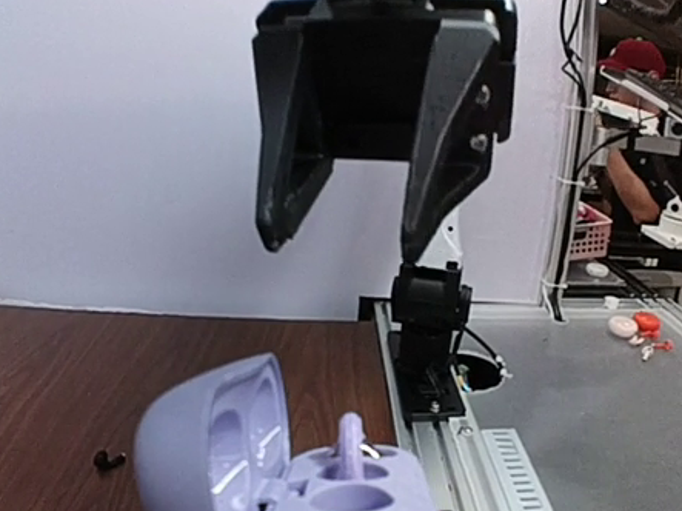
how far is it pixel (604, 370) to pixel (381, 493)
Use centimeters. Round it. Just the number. 66
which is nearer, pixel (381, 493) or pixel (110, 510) pixel (381, 493)
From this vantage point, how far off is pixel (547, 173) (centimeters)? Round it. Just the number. 76
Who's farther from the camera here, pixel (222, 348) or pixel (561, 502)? pixel (222, 348)
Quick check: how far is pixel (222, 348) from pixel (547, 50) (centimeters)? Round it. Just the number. 64
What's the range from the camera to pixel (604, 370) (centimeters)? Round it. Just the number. 62
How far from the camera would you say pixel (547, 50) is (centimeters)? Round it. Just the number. 70
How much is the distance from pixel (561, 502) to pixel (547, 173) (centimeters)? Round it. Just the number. 52
